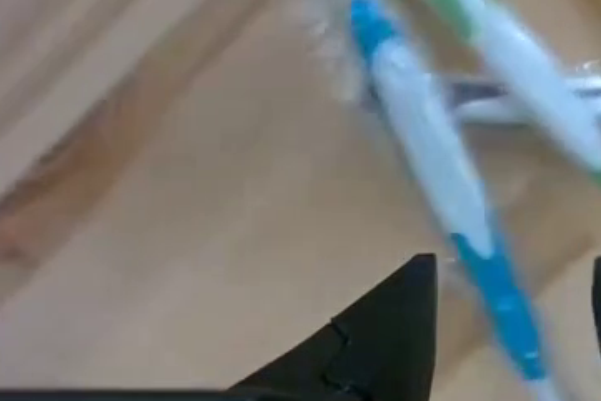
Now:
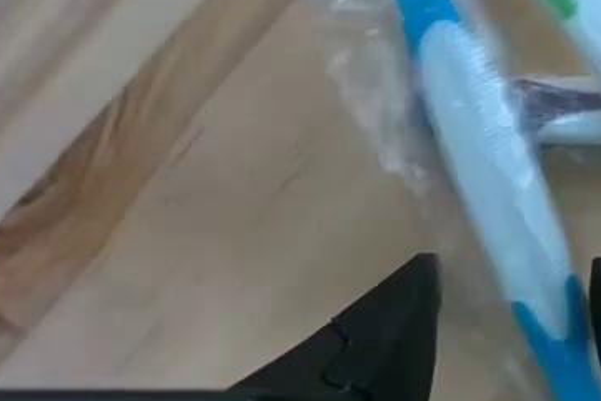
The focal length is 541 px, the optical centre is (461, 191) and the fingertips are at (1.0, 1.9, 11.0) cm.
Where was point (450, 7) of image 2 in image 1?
[392, 29]
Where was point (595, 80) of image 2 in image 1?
[492, 79]
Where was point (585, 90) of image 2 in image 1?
[484, 85]
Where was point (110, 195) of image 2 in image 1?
[112, 157]
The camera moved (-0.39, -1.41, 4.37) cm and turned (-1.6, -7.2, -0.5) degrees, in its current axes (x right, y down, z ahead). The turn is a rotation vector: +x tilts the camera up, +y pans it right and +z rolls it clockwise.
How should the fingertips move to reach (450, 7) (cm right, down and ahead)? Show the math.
In image 1: (392, 29)
Lens distortion: too large to triangulate
Estimated depth ~ 9.4 cm
Right of the camera = (x - centre x) * depth / focal length = (450 - 461) * 9.4 / 541 = -0.2 cm
Down from the camera = (y - centre y) * depth / focal length = (7 - 191) * 9.4 / 541 = -3.2 cm
Offset = (right, down, depth) - fingertips = (-0.2, -3.2, 9.4) - (1.0, 1.9, 11.0) = (-1.2, -5.1, -1.6) cm
Would the fingertips close on that exact spot? no
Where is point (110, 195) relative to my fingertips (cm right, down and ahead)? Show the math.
In image 1: (112, 157)
Lens distortion: small
Corrected for the turn = (112, 157) rotated by (1.6, 7.2, 0.5) degrees = (201, 142)
Parallax in x = 201 - 110 = 91 px
Pixels from centre = 201 - 461 = -260 px
Depth = (focal length * move right - pixels from centre * move ahead) / parallax = (541 * (-0.39) - (-260) * 4.37) / 91 = (-210.99 - (-1136.2)) / 91 = 925.21 / 91 = 10.2 cm
Right of the camera = (x - centre x) * depth / focal length = (110 - 461) * 10.2 / 541 = -6.6 cm
Down from the camera = (y - centre y) * depth / focal length = (195 - 191) * 10.2 / 541 = 0.1 cm
Offset = (right, down, depth) - fingertips = (-6.6, 0.1, 10.2) - (1.0, 1.9, 11.0) = (-7.6, -1.8, -0.8) cm
Would the fingertips close on that exact spot? no
